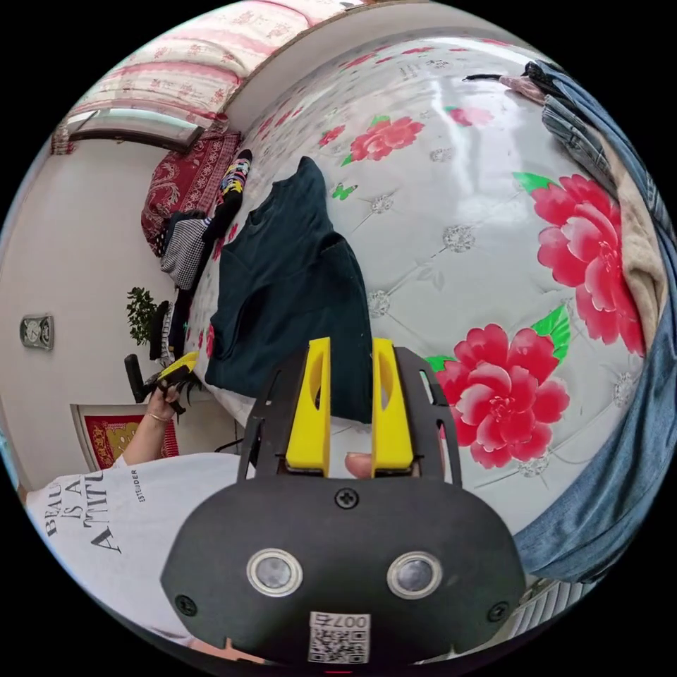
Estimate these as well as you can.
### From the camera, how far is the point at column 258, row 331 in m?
roughly 0.330 metres

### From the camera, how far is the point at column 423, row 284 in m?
roughly 0.177 metres

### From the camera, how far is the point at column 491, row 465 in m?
roughly 0.123 metres

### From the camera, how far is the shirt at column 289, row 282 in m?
roughly 0.289 metres

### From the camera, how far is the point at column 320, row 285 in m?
roughly 0.248 metres

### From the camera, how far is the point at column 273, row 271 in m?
roughly 0.324 metres

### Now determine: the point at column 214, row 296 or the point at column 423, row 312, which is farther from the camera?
the point at column 214, row 296

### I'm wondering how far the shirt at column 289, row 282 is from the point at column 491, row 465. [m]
roughly 0.336 metres

